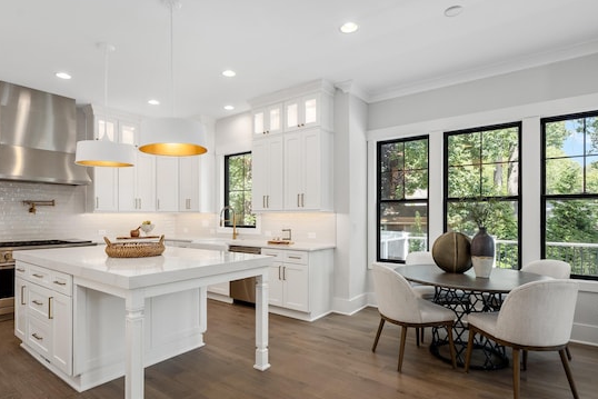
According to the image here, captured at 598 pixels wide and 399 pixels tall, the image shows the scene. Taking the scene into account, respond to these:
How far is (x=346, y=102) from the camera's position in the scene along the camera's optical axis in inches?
185

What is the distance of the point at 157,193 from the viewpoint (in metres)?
6.05

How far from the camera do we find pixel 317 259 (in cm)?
444

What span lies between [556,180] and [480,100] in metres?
1.19

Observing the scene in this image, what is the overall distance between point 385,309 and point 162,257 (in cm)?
194

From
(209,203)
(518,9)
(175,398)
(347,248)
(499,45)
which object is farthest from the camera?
(209,203)

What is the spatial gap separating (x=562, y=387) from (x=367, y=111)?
372 centimetres

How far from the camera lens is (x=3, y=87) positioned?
431 centimetres

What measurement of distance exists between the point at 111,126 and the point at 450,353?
545 cm

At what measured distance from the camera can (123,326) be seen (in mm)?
2765

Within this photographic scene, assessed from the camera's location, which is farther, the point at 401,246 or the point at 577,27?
the point at 401,246

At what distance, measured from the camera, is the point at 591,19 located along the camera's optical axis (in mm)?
3285

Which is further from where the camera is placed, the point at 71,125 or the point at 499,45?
the point at 71,125

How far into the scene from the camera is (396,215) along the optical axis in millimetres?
4973

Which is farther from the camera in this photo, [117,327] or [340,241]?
[340,241]

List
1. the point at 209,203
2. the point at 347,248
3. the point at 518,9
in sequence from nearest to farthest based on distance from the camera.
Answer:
1. the point at 518,9
2. the point at 347,248
3. the point at 209,203

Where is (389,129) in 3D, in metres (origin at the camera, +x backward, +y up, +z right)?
(-4.93, 0.94, 1.22)

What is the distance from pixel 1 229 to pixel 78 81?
2.24m

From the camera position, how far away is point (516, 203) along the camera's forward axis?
4149 millimetres

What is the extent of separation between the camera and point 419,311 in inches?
116

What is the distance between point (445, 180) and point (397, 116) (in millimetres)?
1069

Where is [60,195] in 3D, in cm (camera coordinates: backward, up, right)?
(-518, 7, -358)

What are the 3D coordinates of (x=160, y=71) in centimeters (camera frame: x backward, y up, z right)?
(-420, 151, -164)
